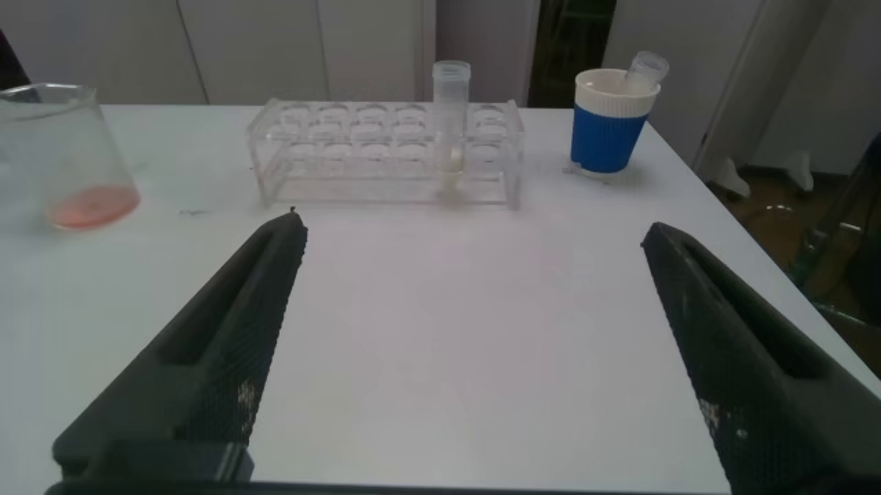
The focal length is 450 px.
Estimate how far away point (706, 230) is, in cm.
38.8
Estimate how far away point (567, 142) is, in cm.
52.3
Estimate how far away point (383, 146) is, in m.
0.388
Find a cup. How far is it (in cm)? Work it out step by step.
Position in the image: (613, 105)
Edges: (581, 171), (623, 71)
Apparent span = √((623 - 581)² + (171 - 71)²) = 108 px
True span ≈ 10.6 cm
Distance = focal length · true span / apparent span = 450 · 10.6 / 108 = 44.2 cm
